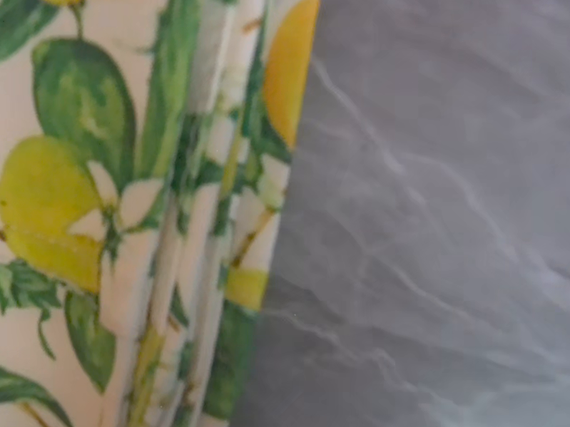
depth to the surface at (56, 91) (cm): 8.1
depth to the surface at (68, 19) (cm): 8.0
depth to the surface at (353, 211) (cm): 9.2
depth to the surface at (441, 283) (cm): 9.3
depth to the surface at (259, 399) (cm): 9.5
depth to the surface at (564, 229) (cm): 9.3
